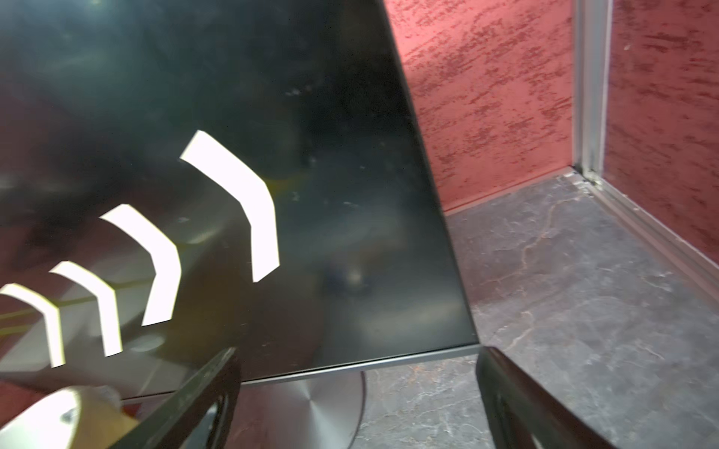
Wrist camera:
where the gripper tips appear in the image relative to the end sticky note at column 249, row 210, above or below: below
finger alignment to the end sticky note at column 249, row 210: 60 millimetres to the left / 30 millimetres up
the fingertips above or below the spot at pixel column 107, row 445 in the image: above
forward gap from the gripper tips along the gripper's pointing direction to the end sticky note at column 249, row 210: 64 millimetres
